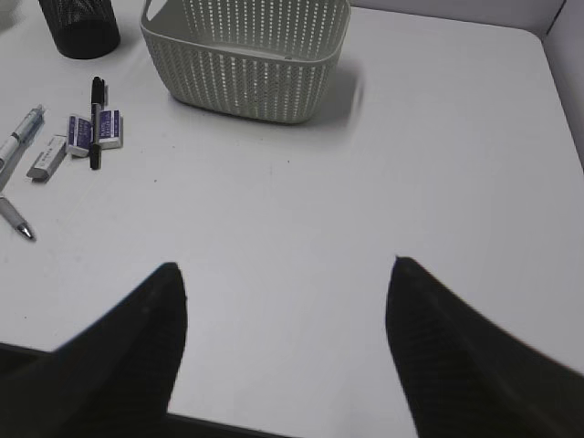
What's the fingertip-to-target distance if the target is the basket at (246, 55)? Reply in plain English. Distance from the claw tips to the basket is estimated at 33.9 cm.
